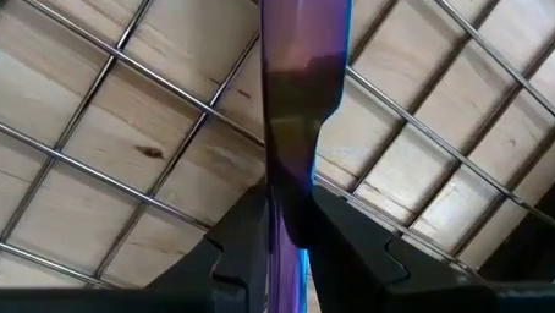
In this picture, how far from the camera is point column 55, row 273? No need to be exact. 11 cm
Could you tell me how far apart point column 109, row 106 and point column 55, row 273 really are? No need to be exact. 5 cm
Can you see whether point column 109, row 106 or point column 549, row 47 is farther from the camera? Point column 549, row 47
Point column 36, row 21 — depth? No need to be exact. 8 cm
Distance of point column 150, row 220 from the lens? No need to be exact. 11 cm
depth from camera for point column 21, row 187
No need to be exact. 9 cm
In this photo, does point column 66, row 185 lie less than 20 cm from the point the shot was taken from? Yes
